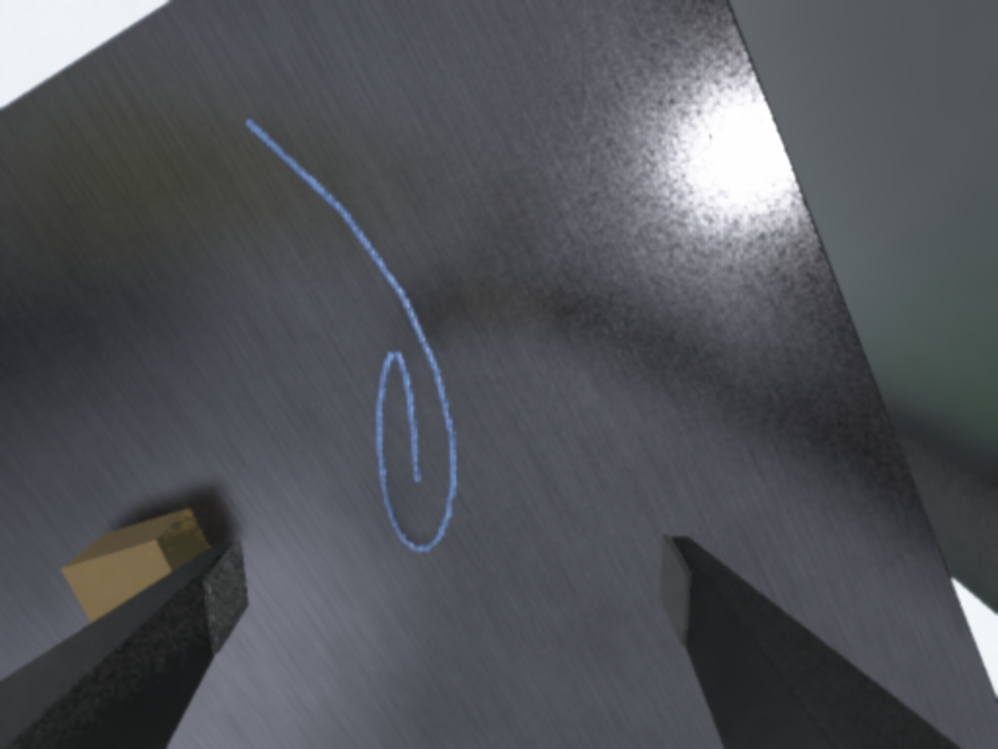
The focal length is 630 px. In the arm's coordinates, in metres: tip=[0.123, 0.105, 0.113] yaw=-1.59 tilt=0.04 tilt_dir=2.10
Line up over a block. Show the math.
Block: pixel (133, 560)
Going straight down, the gripper lands at: (481, 391)
Offset right in the picture ≈ -0.160 m
Offset up in the picture ≈ -0.070 m
Picture right, in the arm's axes = (cos(yaw), sin(yaw)) = (cos(-1.59), sin(-1.59)) = (-0.019, -1.000)
Picture up, in the arm's axes = (-sin(yaw), cos(yaw)) = (1.000, -0.019)
Move = offset right × picture right + offset up × picture up = -0.160 × (-0.019, -1.000) + (-0.070) × (1.000, -0.019) = (-0.067, 0.161) m
Goal = tip + move = (0.123, 0.105) + (-0.067, 0.161) = (0.056, 0.266) m
Distance to move = √((-0.067)² + 0.161²) = 0.174 m
Lined up to begin with (within 0.02 m)? 0.174 ≥ 0.02, so no
